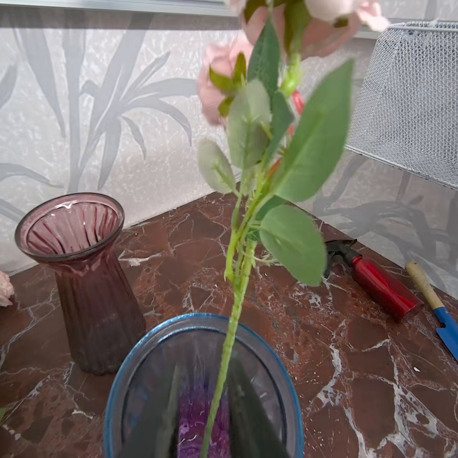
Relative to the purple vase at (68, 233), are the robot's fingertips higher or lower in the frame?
lower

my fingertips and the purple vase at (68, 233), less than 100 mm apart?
no

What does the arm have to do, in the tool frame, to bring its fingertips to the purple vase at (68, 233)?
left: 145 mm, down: 43 mm, forward: 191 mm

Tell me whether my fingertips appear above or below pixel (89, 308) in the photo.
below

